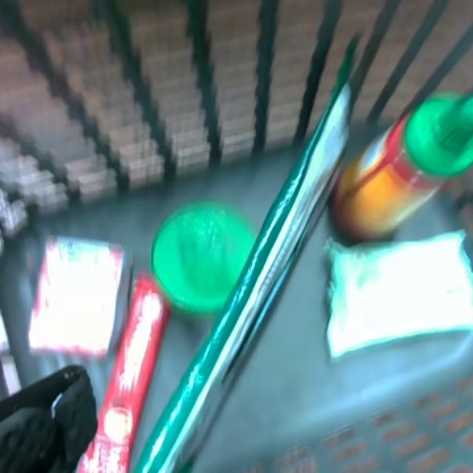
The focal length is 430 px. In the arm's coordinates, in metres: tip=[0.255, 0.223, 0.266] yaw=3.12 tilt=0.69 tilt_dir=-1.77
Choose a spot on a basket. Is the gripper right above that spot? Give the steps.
Basket: at (80, 113)
Spot straight below the gripper: (251, 348)
Offset right in the image ≈ -0.104 m
Offset up in the image ≈ 0.128 m
Image right, in the arm's axes = (cos(yaw), sin(yaw)) = (cos(3.12), sin(3.12)) = (-1.000, 0.022)
Image up, in the arm's axes = (-sin(yaw), cos(yaw)) = (-0.022, -1.000)
Move = offset right × image right + offset up × image up = -0.104 × (-1.000, 0.022) + 0.128 × (-0.022, -1.000) = (0.101, -0.130) m
Target = tip + move = (0.255, 0.223) + (0.101, -0.130) = (0.356, 0.093) m
Distance to move = √(0.101² + (-0.130)²) = 0.165 m
Lined up (within 0.02 m)? 0.165 ≥ 0.02, so no
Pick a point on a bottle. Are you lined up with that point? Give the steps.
Bottle: at (434, 143)
Spot straight below the gripper: (251, 348)
Offset right in the image ≈ 0.080 m
Offset up in the image ≈ 0.105 m
Image right, in the arm's axes = (cos(yaw), sin(yaw)) = (cos(3.12), sin(3.12)) = (-1.000, 0.022)
Image up, in the arm's axes = (-sin(yaw), cos(yaw)) = (-0.022, -1.000)
Move = offset right × image right + offset up × image up = 0.080 × (-1.000, 0.022) + 0.105 × (-0.022, -1.000) = (-0.082, -0.103) m
Target = tip + move = (0.255, 0.223) + (-0.082, -0.103) = (0.173, 0.120) m
Distance to move = √((-0.082)² + (-0.103)²) = 0.132 m
Lined up (within 0.02 m)? 0.132 ≥ 0.02, so no
